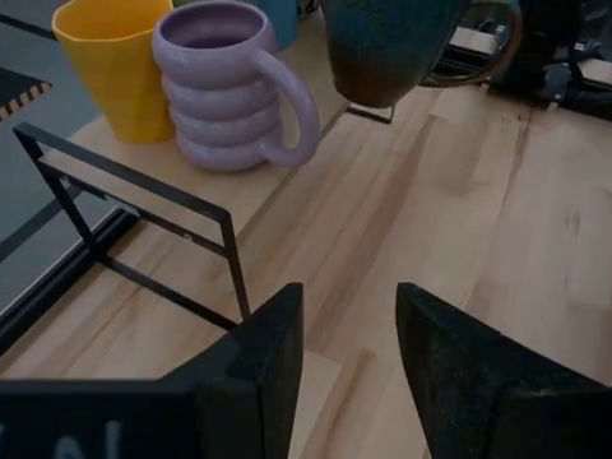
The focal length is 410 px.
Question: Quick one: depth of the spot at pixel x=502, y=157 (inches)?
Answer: 22.6 in

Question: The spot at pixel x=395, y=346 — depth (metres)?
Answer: 0.402 m

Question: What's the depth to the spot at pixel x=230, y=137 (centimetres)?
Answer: 30.8 cm

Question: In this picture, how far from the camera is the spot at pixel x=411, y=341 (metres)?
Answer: 0.092 m

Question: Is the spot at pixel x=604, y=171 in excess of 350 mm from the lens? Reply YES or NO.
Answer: YES

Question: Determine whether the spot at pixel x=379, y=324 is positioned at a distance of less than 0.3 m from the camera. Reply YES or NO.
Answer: NO

